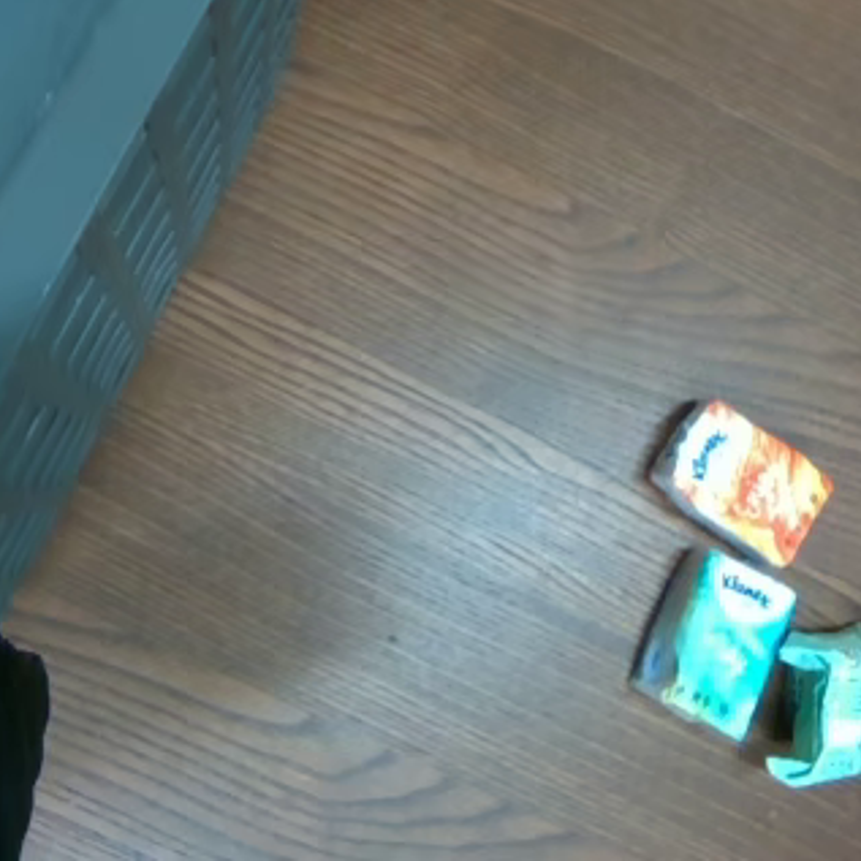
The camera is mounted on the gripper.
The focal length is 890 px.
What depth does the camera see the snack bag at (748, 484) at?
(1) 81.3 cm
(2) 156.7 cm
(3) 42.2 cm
3
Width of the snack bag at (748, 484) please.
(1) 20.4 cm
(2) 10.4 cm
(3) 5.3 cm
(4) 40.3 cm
3
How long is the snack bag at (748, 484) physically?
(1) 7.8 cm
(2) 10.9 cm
1
